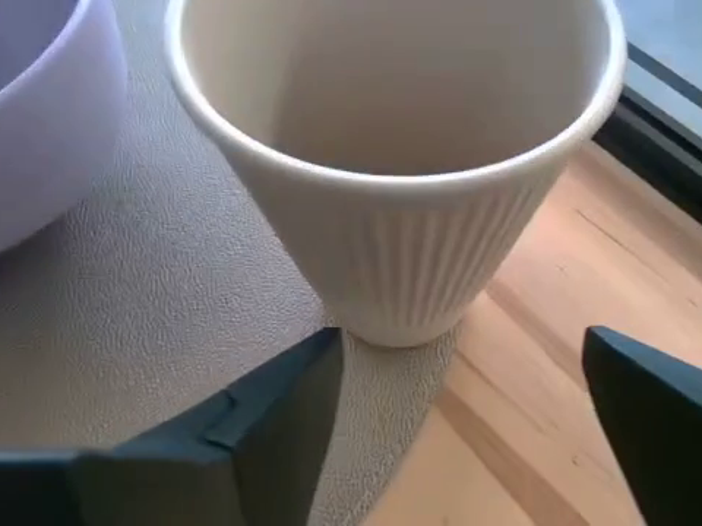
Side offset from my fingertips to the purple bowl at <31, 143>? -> left: 11.7 cm
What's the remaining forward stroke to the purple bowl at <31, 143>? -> 3.4 cm
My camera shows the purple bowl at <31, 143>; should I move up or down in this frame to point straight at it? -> up
